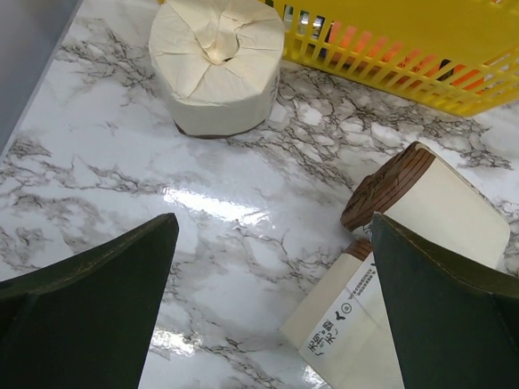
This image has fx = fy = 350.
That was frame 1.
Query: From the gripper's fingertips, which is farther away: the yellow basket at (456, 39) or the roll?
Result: yellow basket
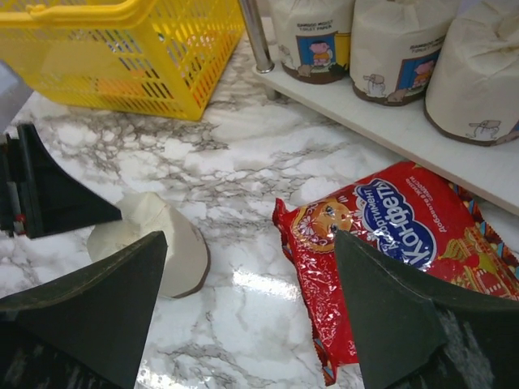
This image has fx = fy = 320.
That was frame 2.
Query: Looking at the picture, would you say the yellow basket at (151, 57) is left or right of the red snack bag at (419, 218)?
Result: left
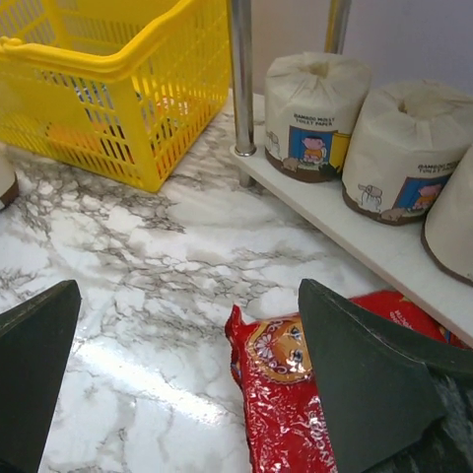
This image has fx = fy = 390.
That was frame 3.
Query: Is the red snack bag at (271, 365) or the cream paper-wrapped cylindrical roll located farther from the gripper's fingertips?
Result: cream paper-wrapped cylindrical roll
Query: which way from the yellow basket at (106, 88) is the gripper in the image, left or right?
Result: right
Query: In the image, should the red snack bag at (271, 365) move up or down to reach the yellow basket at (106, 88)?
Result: up
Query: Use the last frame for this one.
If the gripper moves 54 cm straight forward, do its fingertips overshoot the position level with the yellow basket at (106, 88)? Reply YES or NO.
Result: YES
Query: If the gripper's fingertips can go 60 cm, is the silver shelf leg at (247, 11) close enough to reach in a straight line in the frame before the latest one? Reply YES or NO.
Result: YES
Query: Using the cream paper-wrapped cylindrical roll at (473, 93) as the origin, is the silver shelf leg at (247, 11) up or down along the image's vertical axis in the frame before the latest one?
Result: up
